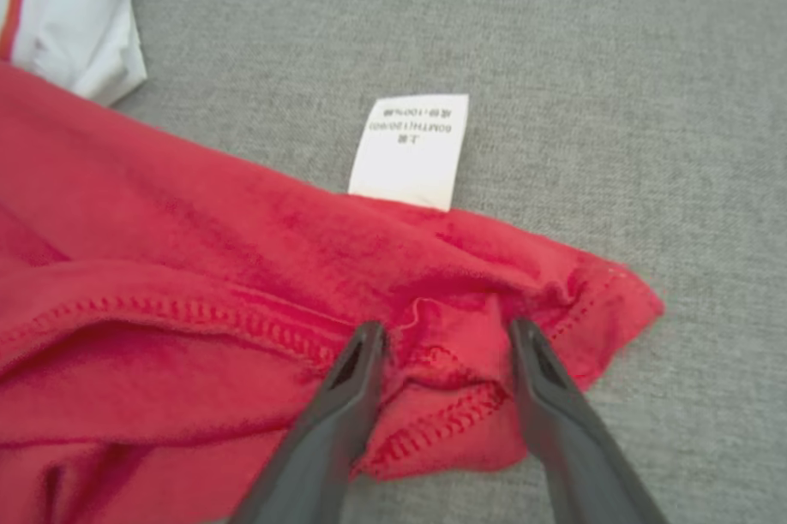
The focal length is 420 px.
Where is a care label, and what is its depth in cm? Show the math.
Location: (410, 149)
Opposite edges: (361, 136), (459, 153)
Apparent size = √((459 − 361)² + (153 − 136)²) = 99 px
True size ≈ 2.7 cm
Depth = focal length × true size ÷ apparent size = 420 × 2.7 ÷ 99 = 11.5 cm
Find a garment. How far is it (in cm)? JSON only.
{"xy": [140, 275], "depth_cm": 9.9}
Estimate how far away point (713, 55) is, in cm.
13.2
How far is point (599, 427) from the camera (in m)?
0.072
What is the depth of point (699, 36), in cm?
13.7
